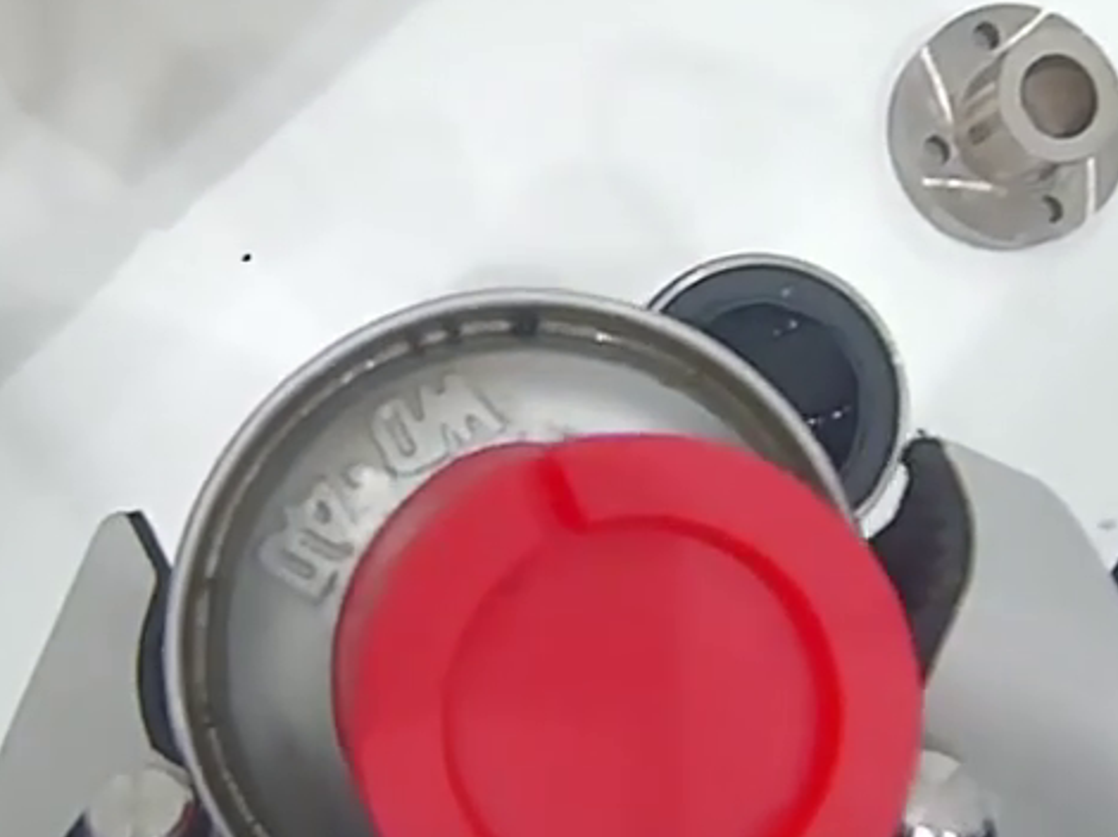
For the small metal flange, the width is 0.051 m.
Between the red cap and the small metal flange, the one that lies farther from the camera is the small metal flange.
